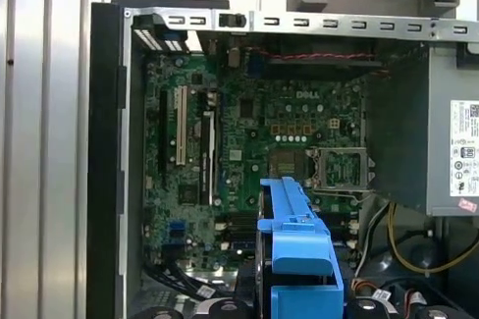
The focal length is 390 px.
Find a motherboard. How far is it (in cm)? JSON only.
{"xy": [227, 128], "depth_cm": 43.9}
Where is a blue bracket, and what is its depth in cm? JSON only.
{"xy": [305, 311], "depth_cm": 11.4}
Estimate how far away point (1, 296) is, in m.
0.430
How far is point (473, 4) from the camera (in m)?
0.482
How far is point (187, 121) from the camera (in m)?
0.430
